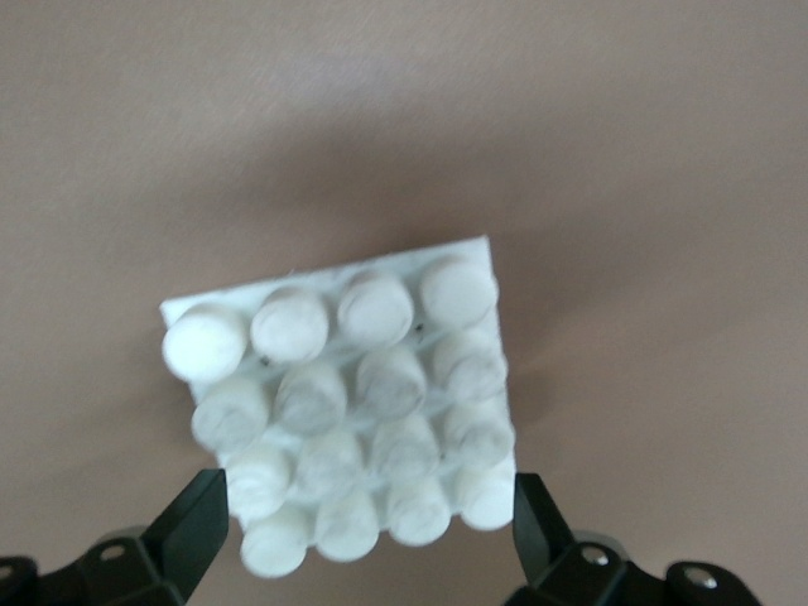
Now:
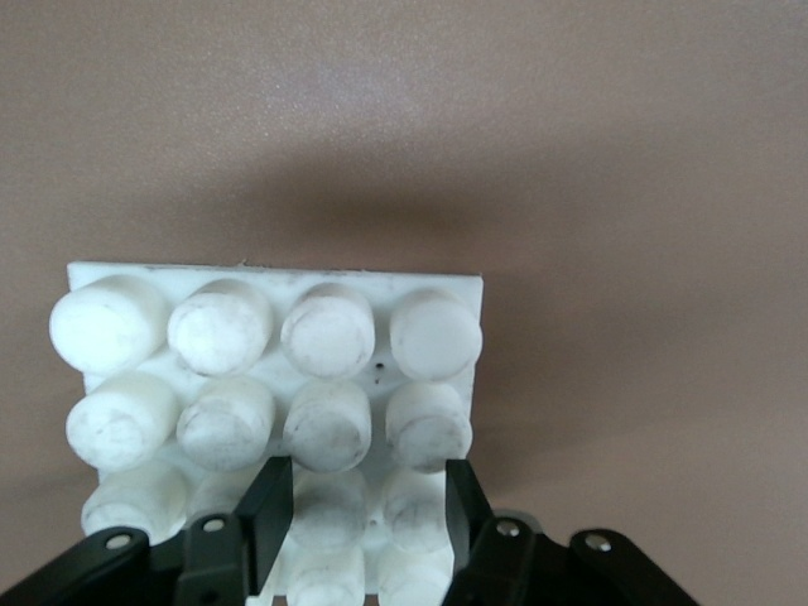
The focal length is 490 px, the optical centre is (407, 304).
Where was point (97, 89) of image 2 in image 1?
[247, 137]
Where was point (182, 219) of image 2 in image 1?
[319, 232]
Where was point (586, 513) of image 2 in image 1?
[654, 431]
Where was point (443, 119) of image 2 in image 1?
[520, 125]
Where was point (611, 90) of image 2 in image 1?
[652, 84]
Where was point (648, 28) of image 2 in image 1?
[678, 30]
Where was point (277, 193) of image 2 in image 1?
[392, 202]
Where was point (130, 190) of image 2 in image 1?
[277, 214]
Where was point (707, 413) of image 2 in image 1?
[748, 337]
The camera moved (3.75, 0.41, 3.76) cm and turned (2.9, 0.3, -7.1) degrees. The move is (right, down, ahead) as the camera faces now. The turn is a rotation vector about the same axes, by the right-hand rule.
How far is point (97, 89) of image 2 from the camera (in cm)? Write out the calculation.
Match in image 1: (247, 137)
Lens distortion: small
With the camera's turn undone = (247, 137) rotated by (-2.9, -0.3, 7.1) degrees = (267, 146)
Disparity in x = 267 - 97 = 170 px
Pixels from centre = 267 - 407 = -140 px
Depth = (focal length * move right - pixels from centre * move ahead) / disparity = (490 * 3.75 - (-140) * 3.76) / 170 = (1837.5 - (-526.4)) / 170 = 2363.9 / 170 = 13.9 cm
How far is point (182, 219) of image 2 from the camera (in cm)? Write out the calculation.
Match in image 1: (319, 232)
Lens distortion: small
With the camera's turn undone = (319, 232) rotated by (-2.9, -0.3, 7.1) degrees = (325, 247)
Disparity in x = 325 - 182 = 143 px
Pixels from centre = 325 - 407 = -82 px
Depth = (focal length * move right - pixels from centre * move ahead) / disparity = (490 * 3.75 - (-82) * 3.76) / 143 = (1837.5 - (-308.32)) / 143 = 2145.82 / 143 = 15.0 cm
